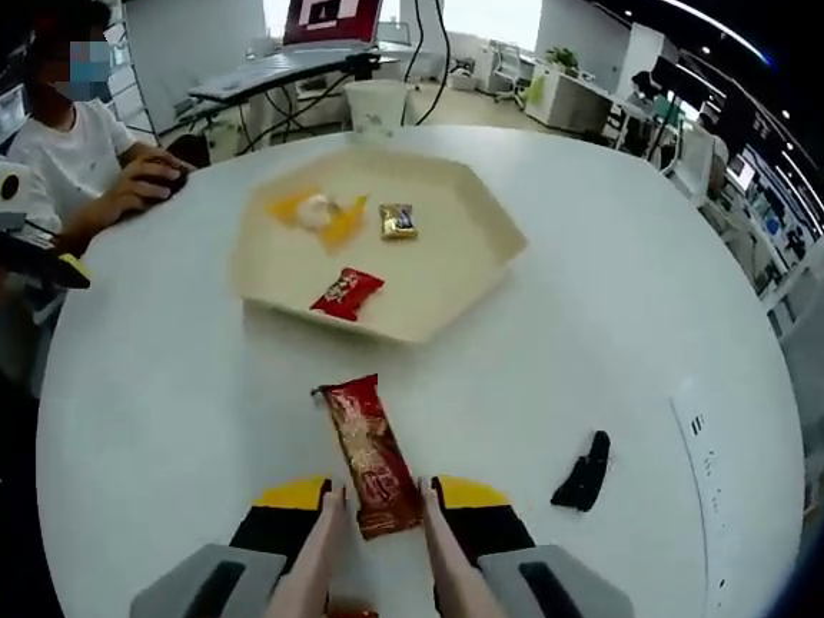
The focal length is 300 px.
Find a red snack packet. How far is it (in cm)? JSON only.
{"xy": [388, 492], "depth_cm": 12.9}
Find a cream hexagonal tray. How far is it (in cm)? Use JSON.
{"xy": [432, 273], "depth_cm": 20.5}
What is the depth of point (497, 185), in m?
0.280
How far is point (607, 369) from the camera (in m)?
0.172
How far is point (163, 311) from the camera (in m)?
0.196
